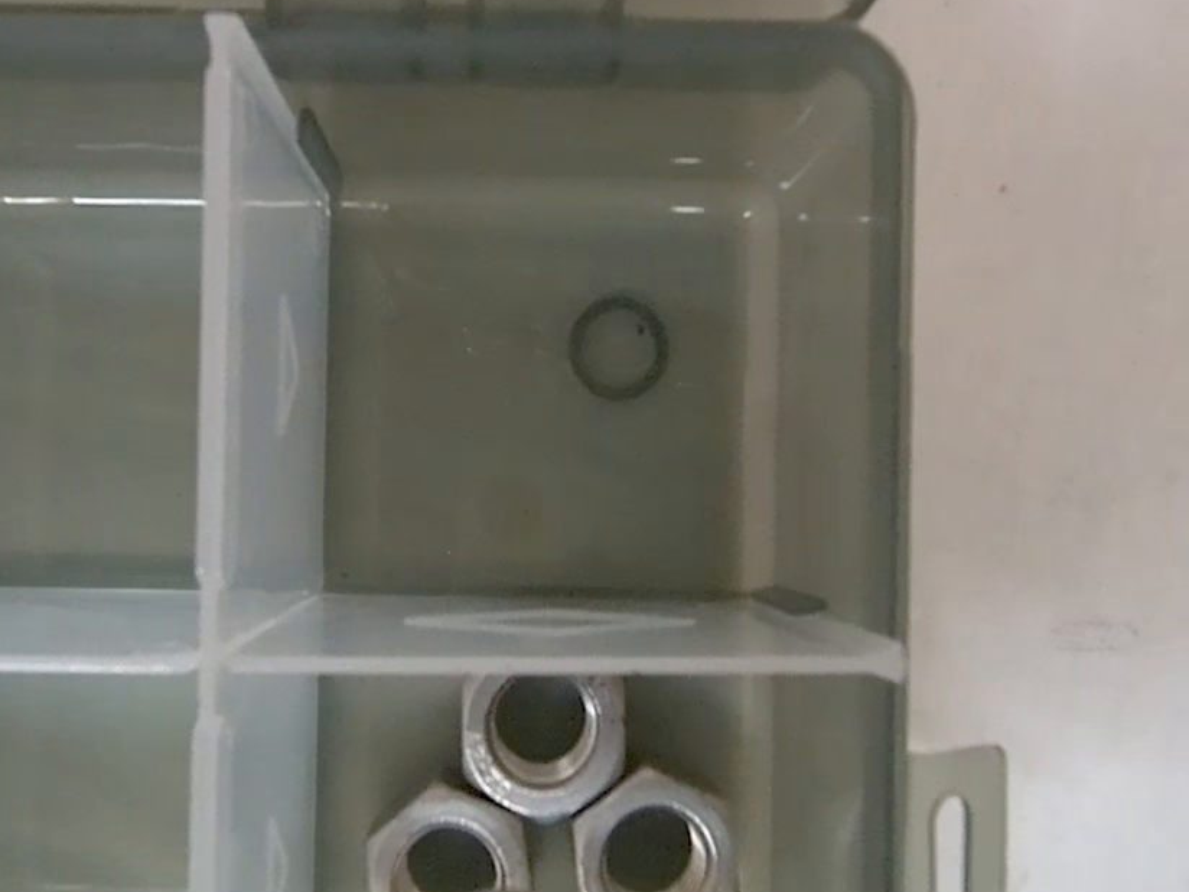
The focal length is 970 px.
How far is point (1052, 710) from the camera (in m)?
0.16
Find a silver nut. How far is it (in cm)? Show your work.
Location: (536, 777)
Edge pixels: (460, 747), (625, 749)
Apparent span = sqrt((625 - 460)^2 + (749 - 747)^2) = 165 px
Real span ≈ 2.4 cm
Depth = focal length * real span / apparent span = 970 * 2.4 / 165 = 14.1 cm
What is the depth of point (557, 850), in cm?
14.8
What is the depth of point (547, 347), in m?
0.15
